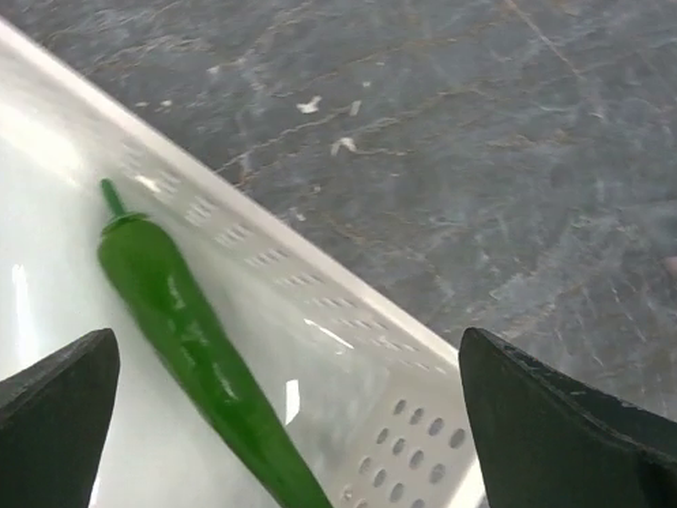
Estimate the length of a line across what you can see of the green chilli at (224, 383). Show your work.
Real span ~ 2.6 cm
Edges: (194, 403), (248, 368)
Span in the image = sqrt((248 - 194)**2 + (403 - 368)**2) = 64 px
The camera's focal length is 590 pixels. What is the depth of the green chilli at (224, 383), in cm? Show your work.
Distance = focal length * real span / span in the image = 590 * 2.6 / 64 = 24.0 cm
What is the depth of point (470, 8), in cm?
29.5
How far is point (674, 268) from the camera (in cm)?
32.3
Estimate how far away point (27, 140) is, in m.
0.243
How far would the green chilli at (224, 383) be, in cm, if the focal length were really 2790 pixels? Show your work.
Distance = focal length * real span / span in the image = 2790 * 2.6 / 64 = 113.3 cm
